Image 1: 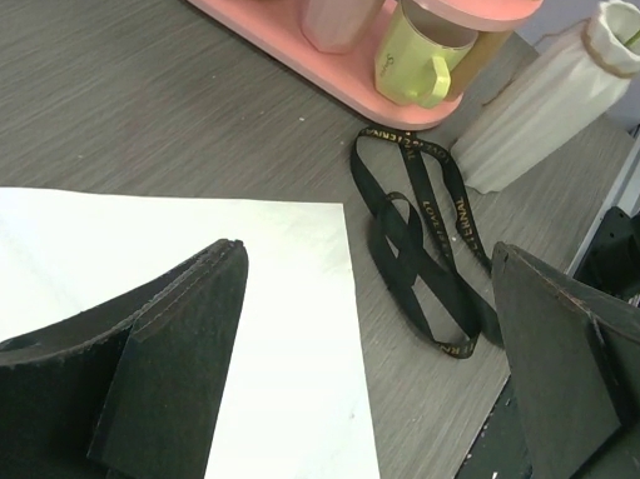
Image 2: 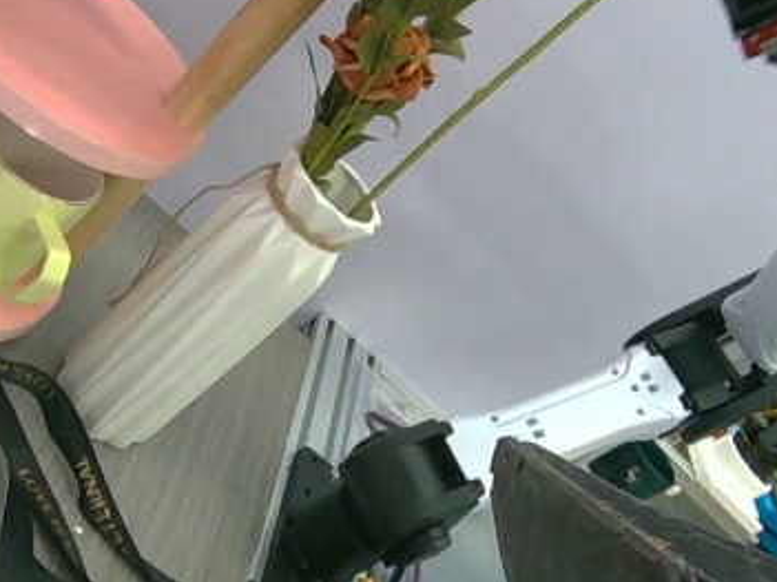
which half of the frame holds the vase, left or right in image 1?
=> Right.
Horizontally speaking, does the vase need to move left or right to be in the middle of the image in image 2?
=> Right.
